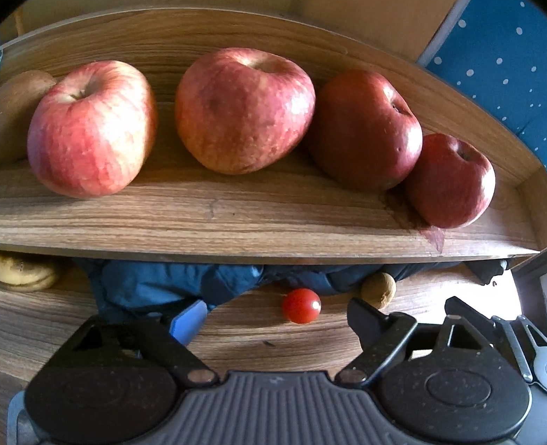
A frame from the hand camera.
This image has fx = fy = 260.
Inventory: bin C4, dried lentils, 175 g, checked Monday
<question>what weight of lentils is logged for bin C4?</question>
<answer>Bin C4 is logged at 175 g.</answer>
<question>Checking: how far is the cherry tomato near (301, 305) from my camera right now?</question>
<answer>6.2 in</answer>
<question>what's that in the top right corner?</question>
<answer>blue material with light dots</answer>
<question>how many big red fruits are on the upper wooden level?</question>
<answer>There are four.</answer>
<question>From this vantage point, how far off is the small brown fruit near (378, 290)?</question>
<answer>6.8 in</answer>
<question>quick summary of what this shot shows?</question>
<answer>Wooden shelving with large red fruit on the upper level and a small red ball-shaped item below, with black gripper parts in the foreground.</answer>
